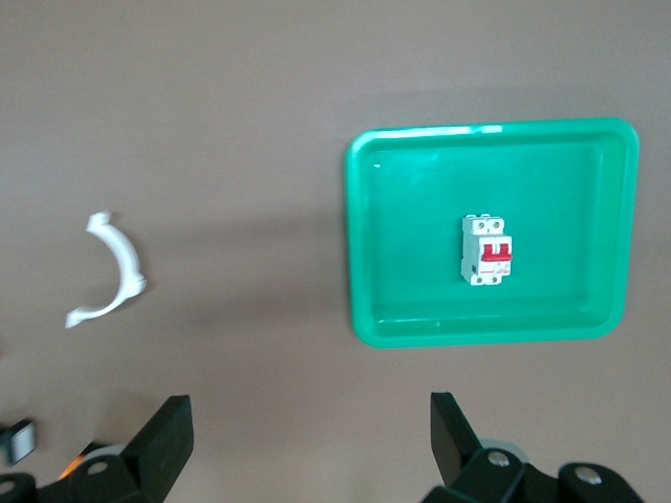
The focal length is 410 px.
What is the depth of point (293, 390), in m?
0.550
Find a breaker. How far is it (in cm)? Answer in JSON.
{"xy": [488, 249], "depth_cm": 44.2}
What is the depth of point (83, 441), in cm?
56.9
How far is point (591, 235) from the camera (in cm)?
50.2
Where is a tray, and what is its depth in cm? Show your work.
Pixel: (483, 333)
Edge pixels: (347, 240), (632, 226)
Apparent size = sqrt((632 - 347)**2 + (240 - 226)**2) = 285 px
Real size ~ 33.3 cm
Distance from the camera = focal length * real size / apparent size = 410 * 33.3 / 285 = 47.9 cm
